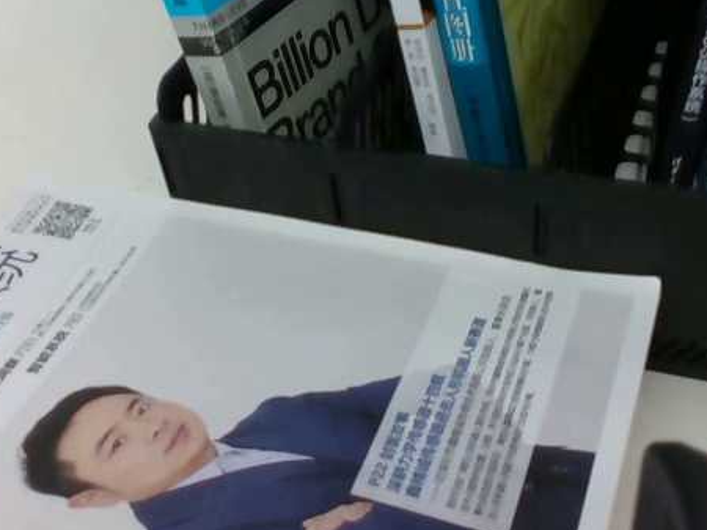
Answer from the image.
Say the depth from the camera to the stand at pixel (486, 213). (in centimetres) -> The camera is 36.1 centimetres from the stand at pixel (486, 213).
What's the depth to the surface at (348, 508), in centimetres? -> I'd say 30.4 centimetres.
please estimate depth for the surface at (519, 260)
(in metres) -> 0.371 metres or so.
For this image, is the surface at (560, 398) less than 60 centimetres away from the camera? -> yes
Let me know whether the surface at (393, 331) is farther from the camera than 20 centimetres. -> yes
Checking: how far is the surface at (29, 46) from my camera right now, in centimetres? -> About 61.0 centimetres.
